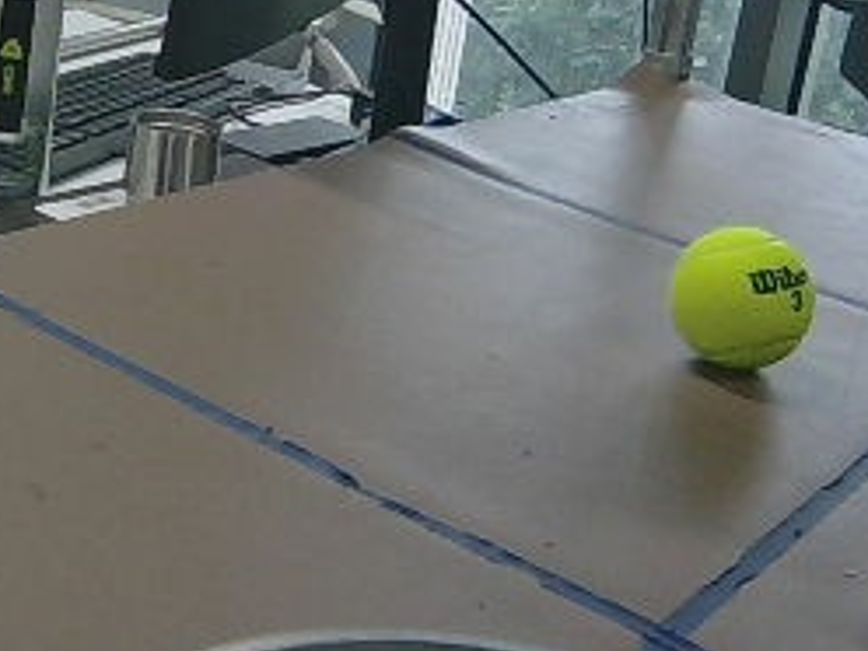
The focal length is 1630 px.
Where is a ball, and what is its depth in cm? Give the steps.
Location: (740, 278)
Edge pixels: (673, 299), (813, 299)
Apparent size = 813 − 673 = 140 px
Physical size ≈ 6.4 cm
Depth = focal length × physical size ÷ apparent size = 1630 × 6.4 ÷ 140 = 74.5 cm
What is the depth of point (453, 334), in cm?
77.7
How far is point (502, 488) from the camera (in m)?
0.634
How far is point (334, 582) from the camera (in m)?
0.552
